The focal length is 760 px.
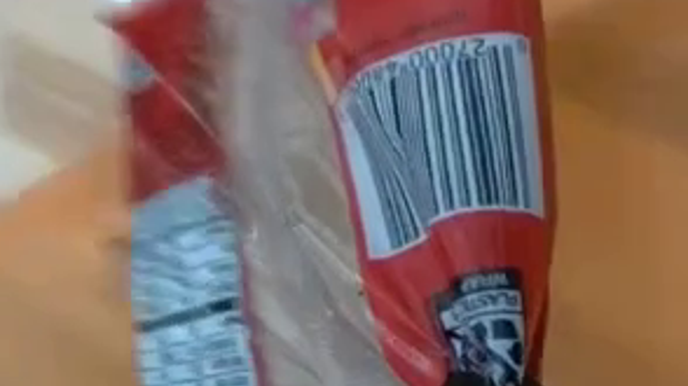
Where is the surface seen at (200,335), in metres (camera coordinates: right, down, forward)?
(-0.029, 0.030, 0.156)

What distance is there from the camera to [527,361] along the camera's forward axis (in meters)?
0.101

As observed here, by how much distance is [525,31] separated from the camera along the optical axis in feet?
0.366

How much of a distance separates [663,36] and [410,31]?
0.099m

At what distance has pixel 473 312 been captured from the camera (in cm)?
10.3

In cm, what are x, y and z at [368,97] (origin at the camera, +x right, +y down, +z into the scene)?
(0.4, -1.4, 11.9)

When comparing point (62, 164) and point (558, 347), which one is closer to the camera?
point (558, 347)

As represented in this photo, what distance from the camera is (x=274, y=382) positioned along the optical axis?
14.5 centimetres

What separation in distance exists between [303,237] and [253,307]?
0.062 ft

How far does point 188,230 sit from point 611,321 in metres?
0.115

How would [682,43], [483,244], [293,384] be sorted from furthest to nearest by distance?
[682,43] > [293,384] > [483,244]

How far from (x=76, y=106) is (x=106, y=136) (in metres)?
0.018

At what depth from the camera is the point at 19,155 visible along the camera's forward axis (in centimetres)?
30.8

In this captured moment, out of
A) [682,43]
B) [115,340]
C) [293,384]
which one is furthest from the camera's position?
[115,340]

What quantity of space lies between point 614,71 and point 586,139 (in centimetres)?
1.8

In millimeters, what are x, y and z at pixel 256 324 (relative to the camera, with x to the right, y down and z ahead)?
(-17, 26, 149)

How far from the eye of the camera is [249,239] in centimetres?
15.1

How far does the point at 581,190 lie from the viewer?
201 millimetres

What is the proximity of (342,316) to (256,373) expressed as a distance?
2.4 centimetres

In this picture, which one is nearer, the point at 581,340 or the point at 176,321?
the point at 176,321

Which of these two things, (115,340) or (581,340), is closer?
(581,340)

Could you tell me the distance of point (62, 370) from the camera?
12.27 inches

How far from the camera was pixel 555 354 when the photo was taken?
0.682ft
